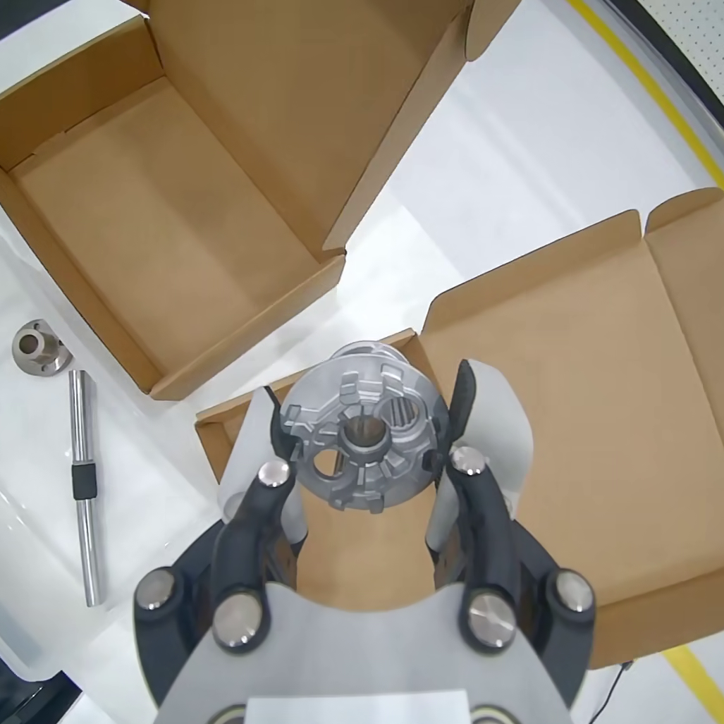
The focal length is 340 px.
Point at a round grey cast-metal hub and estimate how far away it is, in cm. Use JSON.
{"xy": [363, 441], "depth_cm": 10.9}
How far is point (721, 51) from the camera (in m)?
1.023
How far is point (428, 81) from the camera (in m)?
0.168
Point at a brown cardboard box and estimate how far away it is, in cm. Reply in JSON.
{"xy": [610, 438], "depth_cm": 28.2}
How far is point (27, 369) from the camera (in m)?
0.304
